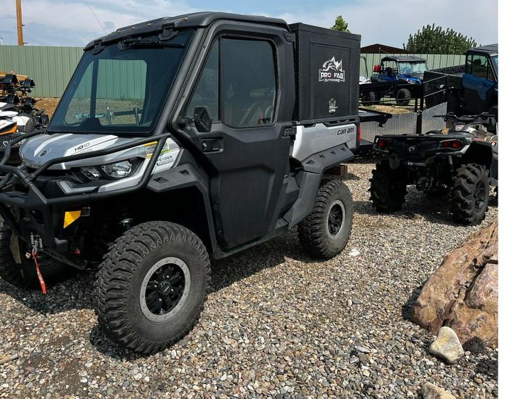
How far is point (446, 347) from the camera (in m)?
3.254
